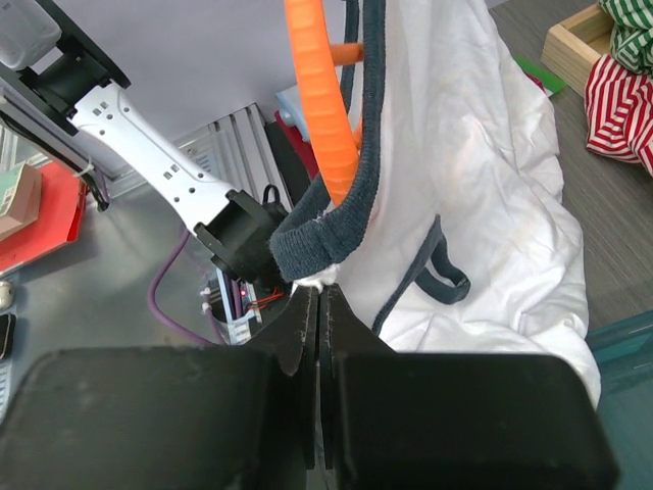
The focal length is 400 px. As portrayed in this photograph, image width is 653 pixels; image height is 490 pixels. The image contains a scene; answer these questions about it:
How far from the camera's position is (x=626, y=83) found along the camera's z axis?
0.433m

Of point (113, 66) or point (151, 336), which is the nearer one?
point (113, 66)

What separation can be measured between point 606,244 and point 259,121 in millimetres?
513

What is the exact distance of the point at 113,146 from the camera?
1.312 ft

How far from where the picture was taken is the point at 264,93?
66.3 centimetres

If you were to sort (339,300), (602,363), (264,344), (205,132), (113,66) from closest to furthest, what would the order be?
(264,344) → (339,300) → (602,363) → (113,66) → (205,132)

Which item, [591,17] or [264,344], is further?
[591,17]

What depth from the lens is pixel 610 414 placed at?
36.5 centimetres

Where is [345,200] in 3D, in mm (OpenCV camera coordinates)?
(6, -14, 131)

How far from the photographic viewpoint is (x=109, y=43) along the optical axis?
0.532m

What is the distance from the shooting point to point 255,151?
2.061ft

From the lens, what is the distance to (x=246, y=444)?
0.032 m

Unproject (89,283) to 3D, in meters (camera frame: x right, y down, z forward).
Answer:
(-0.361, 0.059, 0.599)

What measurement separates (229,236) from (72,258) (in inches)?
15.31

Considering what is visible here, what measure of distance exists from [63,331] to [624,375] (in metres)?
0.692

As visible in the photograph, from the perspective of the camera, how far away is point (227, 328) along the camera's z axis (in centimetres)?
50.7

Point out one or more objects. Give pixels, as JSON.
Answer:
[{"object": "white cloth", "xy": [481, 185]}, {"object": "hanger", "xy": [316, 93]}]

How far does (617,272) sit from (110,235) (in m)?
0.687
